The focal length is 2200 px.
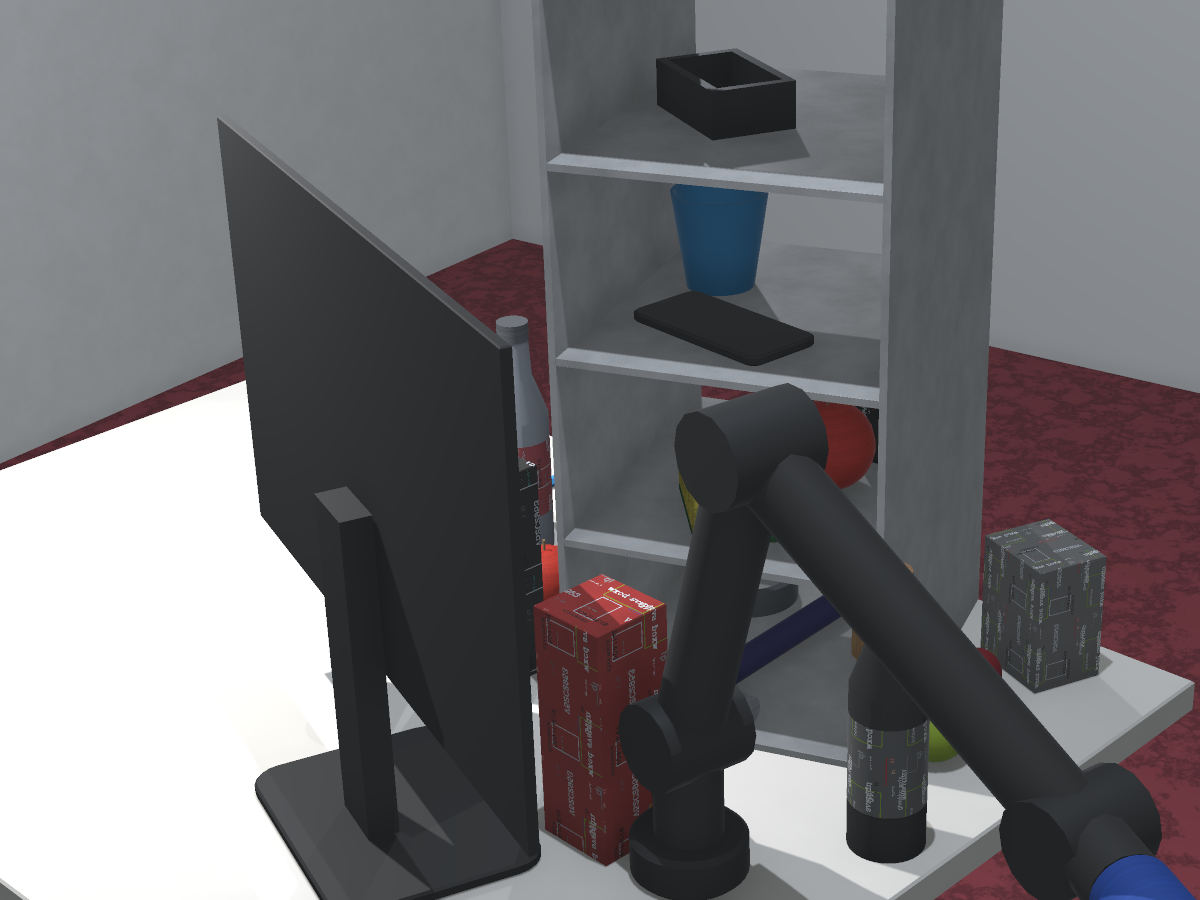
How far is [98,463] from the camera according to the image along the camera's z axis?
2345 millimetres

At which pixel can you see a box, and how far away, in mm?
[585, 704], 1599 mm

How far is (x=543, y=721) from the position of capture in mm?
1647

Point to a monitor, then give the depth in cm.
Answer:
[393,543], 153.9 cm

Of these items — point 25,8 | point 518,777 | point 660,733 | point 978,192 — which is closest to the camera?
point 518,777

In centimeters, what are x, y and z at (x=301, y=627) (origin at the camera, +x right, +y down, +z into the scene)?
(-27.2, 16.2, 200.0)

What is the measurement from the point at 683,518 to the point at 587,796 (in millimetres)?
276

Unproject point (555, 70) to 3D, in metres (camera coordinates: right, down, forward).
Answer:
(-0.033, -0.283, 1.640)

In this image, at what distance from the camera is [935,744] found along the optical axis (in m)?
1.731

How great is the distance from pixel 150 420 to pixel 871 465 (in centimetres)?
92.4

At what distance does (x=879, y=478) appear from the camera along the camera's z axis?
1.640m

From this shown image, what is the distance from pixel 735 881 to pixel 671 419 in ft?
1.645

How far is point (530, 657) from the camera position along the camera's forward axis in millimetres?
1898

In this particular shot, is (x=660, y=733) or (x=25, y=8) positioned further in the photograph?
(x=25, y=8)

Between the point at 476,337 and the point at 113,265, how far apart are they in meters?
3.532

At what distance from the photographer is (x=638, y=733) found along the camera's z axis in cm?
157.5

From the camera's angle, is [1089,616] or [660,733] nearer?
[660,733]

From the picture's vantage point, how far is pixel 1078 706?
1829 millimetres

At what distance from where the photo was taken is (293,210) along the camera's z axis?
1.594m
